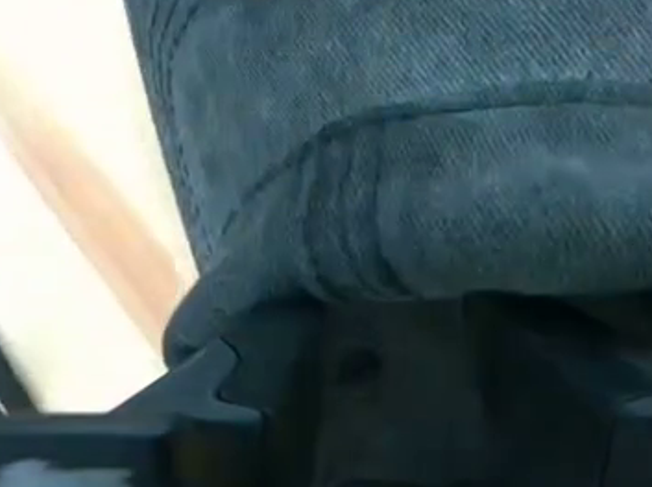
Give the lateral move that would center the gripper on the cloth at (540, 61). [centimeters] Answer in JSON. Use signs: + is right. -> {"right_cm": 1.5}
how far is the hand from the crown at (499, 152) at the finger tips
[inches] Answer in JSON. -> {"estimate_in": 1.6}
